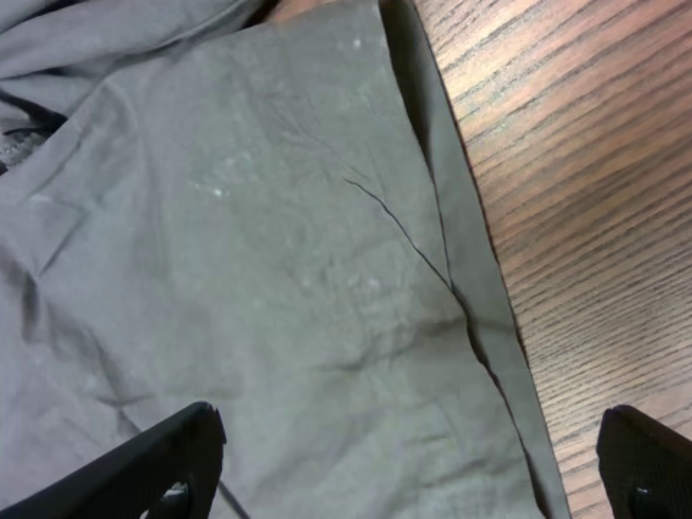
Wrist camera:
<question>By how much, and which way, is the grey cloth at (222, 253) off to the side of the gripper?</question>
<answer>9.4 cm left</answer>
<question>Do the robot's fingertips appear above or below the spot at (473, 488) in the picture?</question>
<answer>above</answer>
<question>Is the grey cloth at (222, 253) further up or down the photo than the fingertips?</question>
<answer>up</answer>
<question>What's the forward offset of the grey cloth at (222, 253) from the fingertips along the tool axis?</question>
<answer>14.1 cm</answer>
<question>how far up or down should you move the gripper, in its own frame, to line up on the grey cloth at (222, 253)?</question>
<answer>2.4 cm down</answer>
